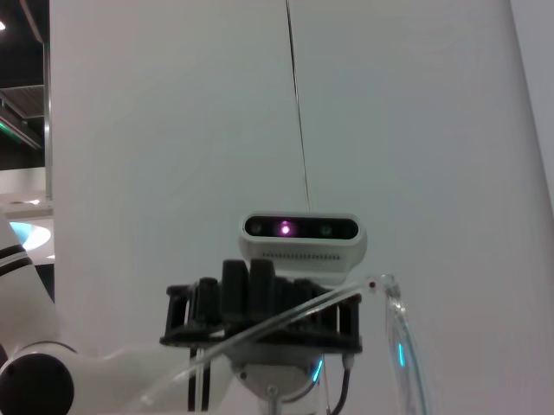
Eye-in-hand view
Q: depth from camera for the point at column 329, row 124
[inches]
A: Estimated at 33.4 in.
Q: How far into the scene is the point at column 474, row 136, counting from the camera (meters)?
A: The point at column 474, row 136 sits about 0.851 m away.
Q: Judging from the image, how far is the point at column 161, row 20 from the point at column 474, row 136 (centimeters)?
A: I'd say 54.4 cm.
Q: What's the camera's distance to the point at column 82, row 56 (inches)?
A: Estimated at 33.9 in.
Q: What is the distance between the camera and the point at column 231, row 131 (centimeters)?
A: Approximately 84.6 cm.
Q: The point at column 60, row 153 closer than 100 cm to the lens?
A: Yes.
